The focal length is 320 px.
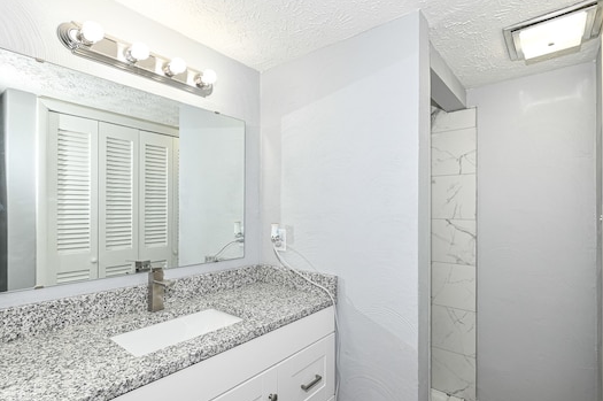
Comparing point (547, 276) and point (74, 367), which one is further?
point (547, 276)

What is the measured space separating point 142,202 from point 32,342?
2.13 feet

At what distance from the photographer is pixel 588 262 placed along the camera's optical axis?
1.73 meters

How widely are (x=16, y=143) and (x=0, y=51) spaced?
1.02 feet

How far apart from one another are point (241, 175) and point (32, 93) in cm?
97

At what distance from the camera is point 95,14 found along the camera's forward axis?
1.35 m

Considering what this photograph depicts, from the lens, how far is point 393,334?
55.7 inches

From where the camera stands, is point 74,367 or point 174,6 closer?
point 74,367

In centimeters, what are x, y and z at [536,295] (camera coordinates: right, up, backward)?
(147, -60, -188)

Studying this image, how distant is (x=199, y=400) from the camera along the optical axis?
1015 millimetres

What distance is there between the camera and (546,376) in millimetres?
1835

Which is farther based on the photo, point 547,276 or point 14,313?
point 547,276

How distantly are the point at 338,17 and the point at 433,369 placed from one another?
2433 millimetres

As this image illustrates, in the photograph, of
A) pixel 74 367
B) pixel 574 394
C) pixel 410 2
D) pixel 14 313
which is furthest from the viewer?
pixel 574 394

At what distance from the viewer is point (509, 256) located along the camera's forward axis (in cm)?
199

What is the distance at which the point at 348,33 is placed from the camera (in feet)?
5.18

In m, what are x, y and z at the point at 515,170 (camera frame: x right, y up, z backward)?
(1.40, 0.19, -2.00)

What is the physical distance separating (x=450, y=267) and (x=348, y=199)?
1.18m

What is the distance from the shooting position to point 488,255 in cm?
207

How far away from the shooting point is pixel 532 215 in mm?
1919

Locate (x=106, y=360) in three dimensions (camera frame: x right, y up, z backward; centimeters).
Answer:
(-57, -47, -94)

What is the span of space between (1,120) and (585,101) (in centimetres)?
276

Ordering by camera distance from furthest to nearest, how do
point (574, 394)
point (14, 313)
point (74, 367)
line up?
point (574, 394) → point (14, 313) → point (74, 367)
